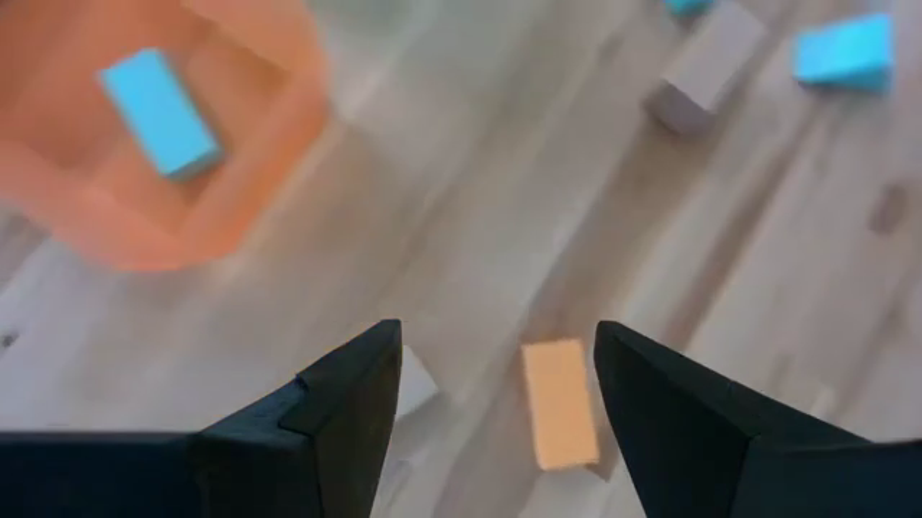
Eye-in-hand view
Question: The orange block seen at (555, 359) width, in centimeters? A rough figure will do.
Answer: 3 centimeters

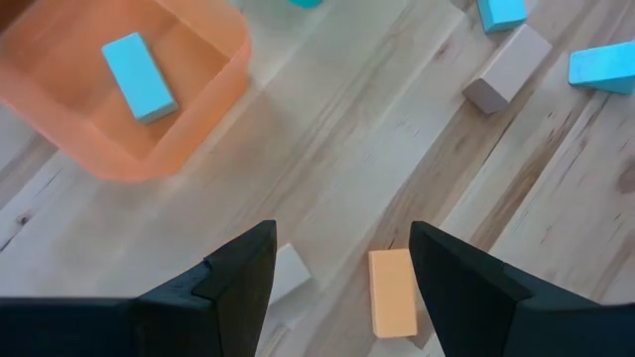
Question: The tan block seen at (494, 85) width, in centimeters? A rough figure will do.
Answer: 3 centimeters

